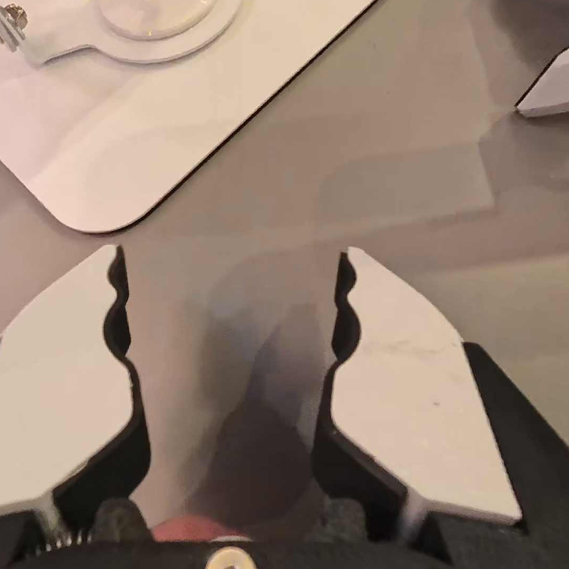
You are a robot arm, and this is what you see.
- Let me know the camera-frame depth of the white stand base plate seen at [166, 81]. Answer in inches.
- 7.7 in.
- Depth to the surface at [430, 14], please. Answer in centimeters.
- 20.5 cm.
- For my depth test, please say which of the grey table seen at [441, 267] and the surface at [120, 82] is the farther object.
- The surface at [120, 82].
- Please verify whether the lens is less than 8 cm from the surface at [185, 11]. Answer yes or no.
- No.
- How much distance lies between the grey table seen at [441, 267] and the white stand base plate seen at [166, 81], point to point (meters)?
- 0.148 m.
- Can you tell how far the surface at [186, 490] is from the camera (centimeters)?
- 14.3 cm.
